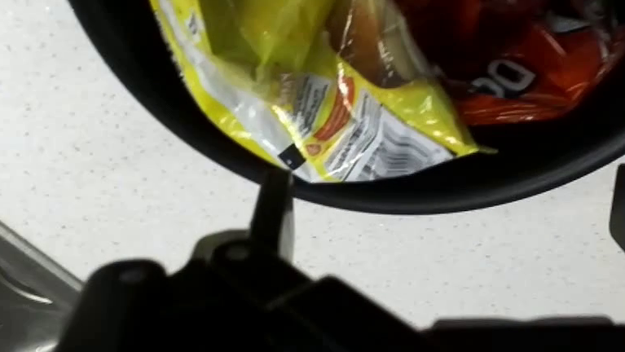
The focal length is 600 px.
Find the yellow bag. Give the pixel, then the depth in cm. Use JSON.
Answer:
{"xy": [295, 56], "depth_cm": 21.6}

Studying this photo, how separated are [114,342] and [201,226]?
332mm

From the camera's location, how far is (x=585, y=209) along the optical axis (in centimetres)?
36.7

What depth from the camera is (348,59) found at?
0.722ft

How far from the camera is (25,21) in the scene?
327mm

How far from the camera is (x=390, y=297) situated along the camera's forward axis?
0.451 m

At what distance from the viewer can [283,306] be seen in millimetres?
95

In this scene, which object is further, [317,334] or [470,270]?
[470,270]

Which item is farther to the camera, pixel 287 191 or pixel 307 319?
pixel 287 191

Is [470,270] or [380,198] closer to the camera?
[380,198]

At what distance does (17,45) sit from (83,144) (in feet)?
0.240

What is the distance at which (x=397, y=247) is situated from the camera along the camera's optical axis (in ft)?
1.354

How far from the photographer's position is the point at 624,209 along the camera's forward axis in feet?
0.501

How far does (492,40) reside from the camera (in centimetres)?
24.8

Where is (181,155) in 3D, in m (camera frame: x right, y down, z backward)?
(-0.082, -0.013, -0.380)

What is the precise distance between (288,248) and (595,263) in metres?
0.325

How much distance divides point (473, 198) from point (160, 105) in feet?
0.509

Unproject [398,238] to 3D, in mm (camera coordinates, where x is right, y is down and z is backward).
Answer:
(59, 42, -406)
